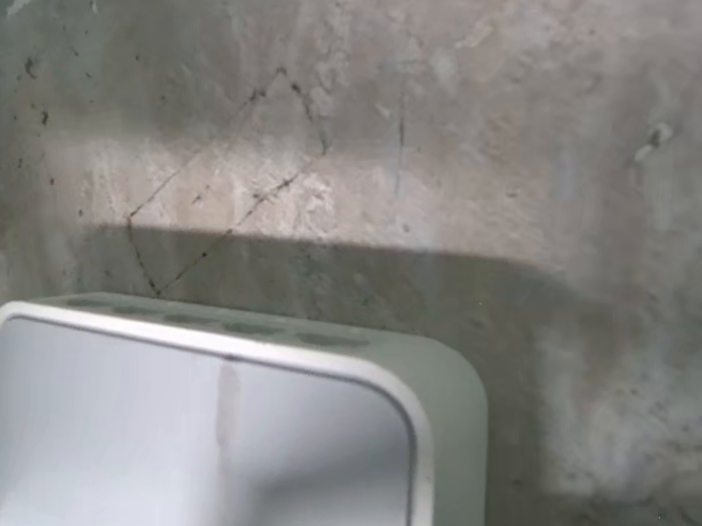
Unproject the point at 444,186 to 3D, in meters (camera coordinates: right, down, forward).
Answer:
(0.015, -0.012, 0.105)

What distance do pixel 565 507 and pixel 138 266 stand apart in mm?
97

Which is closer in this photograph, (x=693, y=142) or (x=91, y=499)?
(x=693, y=142)

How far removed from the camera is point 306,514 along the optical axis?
0.093 metres

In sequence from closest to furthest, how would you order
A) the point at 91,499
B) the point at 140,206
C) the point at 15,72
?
the point at 91,499 → the point at 140,206 → the point at 15,72

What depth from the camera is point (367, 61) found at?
0.111 m

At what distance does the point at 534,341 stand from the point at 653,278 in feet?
0.060

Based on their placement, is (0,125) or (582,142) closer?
(582,142)

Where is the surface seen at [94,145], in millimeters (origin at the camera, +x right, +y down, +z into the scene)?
(-61, -27, 150)

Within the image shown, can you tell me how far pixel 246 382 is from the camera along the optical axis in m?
0.098

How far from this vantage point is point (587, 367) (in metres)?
0.096

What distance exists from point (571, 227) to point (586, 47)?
0.024 metres

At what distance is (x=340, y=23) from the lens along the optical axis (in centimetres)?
11.3

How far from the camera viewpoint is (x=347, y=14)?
4.41 inches

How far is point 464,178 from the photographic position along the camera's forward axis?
0.104m

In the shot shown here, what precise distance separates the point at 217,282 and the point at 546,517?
0.072 m

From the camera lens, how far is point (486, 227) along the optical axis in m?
0.102

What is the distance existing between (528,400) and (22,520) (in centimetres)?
10.4

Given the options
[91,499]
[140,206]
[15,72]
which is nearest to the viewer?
[91,499]

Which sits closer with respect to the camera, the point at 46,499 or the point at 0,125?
the point at 46,499

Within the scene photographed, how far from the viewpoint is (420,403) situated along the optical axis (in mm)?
85

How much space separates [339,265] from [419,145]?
2.5 cm

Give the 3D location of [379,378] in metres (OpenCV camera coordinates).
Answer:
(0.004, 0.014, 0.087)
